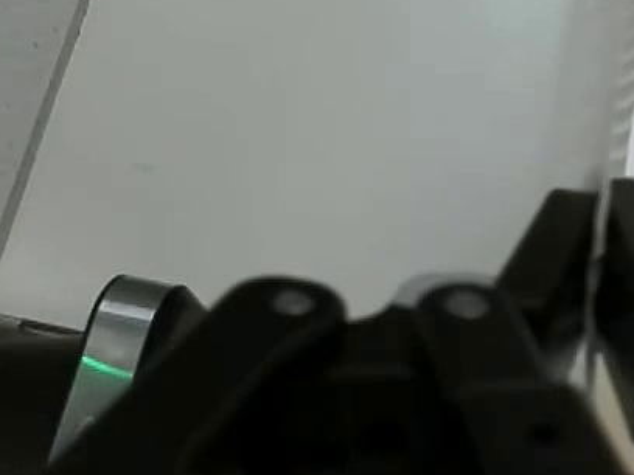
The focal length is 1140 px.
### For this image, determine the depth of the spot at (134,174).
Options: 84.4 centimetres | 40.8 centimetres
84.4 centimetres

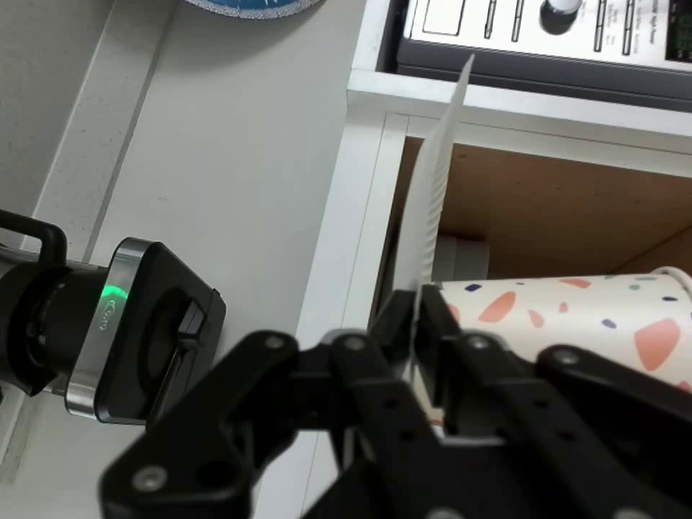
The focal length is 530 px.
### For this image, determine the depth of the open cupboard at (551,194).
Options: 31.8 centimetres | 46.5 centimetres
46.5 centimetres

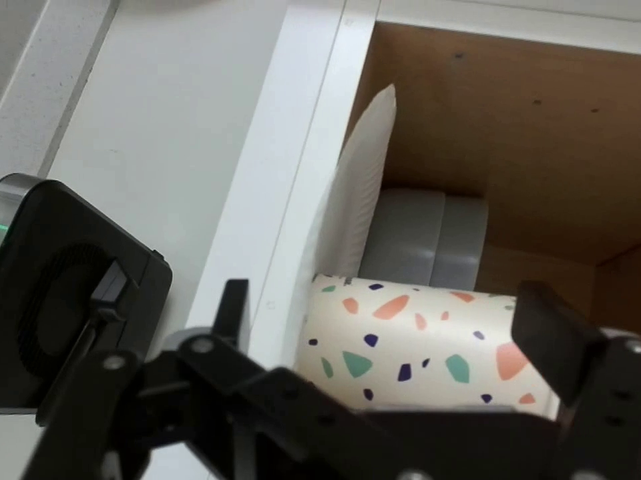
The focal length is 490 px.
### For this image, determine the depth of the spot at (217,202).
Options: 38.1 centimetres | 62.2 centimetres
62.2 centimetres

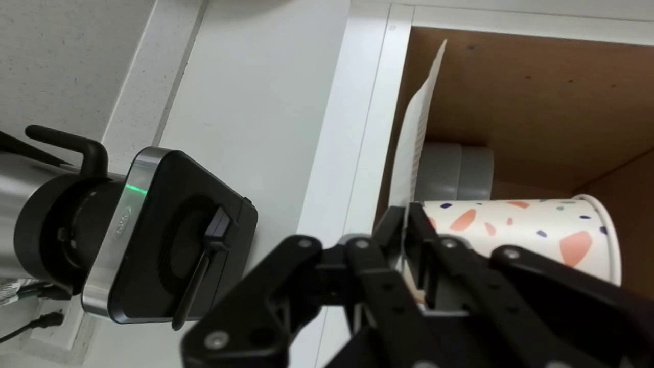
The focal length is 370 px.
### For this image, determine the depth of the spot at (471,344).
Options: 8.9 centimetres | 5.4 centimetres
8.9 centimetres

